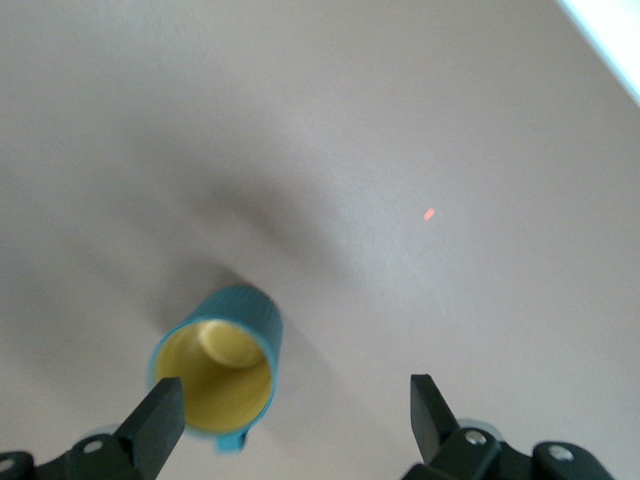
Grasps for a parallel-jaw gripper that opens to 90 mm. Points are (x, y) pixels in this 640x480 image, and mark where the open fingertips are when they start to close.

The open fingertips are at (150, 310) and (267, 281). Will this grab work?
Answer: No

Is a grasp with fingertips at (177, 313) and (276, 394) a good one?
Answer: Yes

